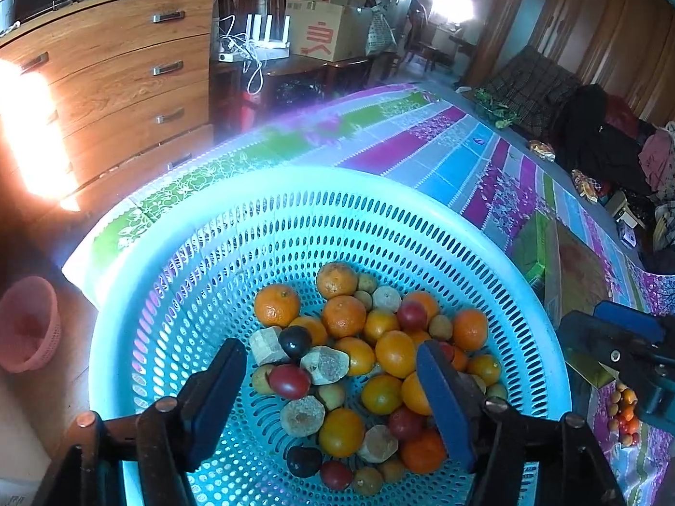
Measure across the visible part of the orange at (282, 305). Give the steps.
Actual size ≈ 4.0 cm
Edges: (254, 305), (300, 305)
Apparent size = 300 − 254 = 46 px
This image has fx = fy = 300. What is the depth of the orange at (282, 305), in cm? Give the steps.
Distance from the camera = focal length × actual size / apparent size = 300 × 4.0 / 46 = 26.1 cm
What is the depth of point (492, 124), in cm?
88.4
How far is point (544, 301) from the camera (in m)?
0.273
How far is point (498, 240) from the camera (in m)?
0.457
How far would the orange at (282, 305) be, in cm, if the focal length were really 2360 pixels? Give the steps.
Distance from the camera = focal length × actual size / apparent size = 2360 × 4.0 / 46 = 205.2 cm
